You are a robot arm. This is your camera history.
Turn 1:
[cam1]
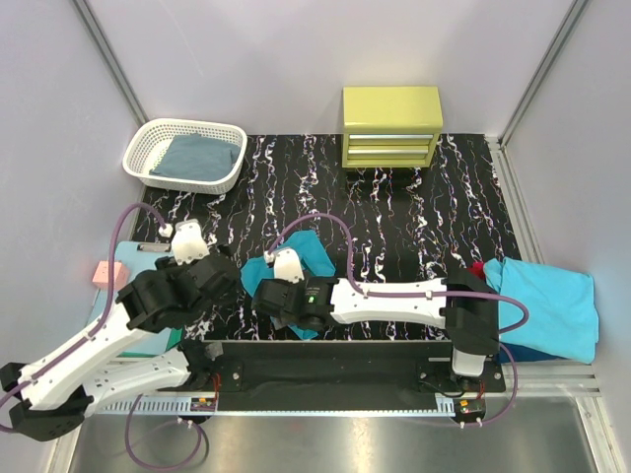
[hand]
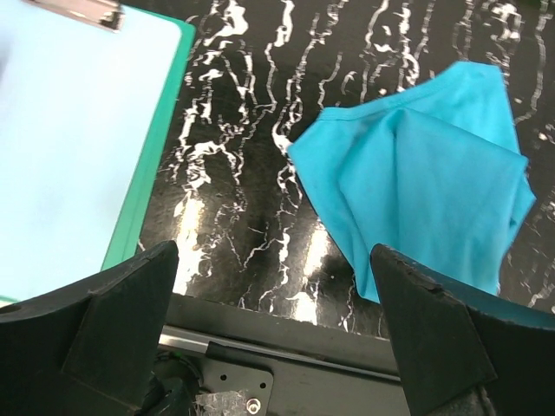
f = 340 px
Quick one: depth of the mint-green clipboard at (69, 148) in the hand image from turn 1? Approximately 0.333 m
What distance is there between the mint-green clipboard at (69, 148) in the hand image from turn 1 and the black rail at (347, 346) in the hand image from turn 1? Approximately 0.347 m
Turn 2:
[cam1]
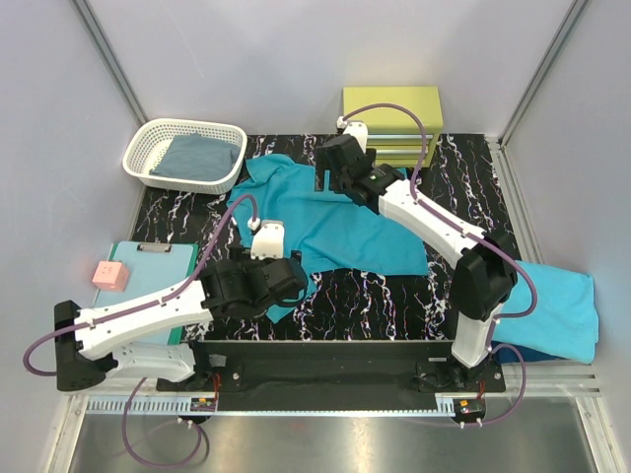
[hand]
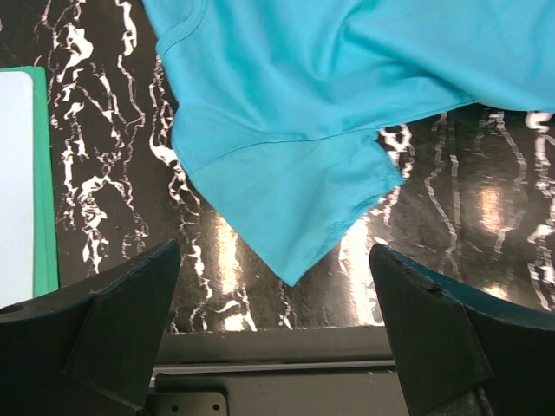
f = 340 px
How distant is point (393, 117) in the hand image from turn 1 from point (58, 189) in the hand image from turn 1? Approximately 0.331 m
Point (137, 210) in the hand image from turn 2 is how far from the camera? Approximately 0.329 m
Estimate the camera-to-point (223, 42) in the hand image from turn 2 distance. Approximately 0.302 m
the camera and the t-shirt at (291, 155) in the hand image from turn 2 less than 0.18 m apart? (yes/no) No
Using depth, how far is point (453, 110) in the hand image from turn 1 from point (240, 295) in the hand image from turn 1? Approximately 0.298 m
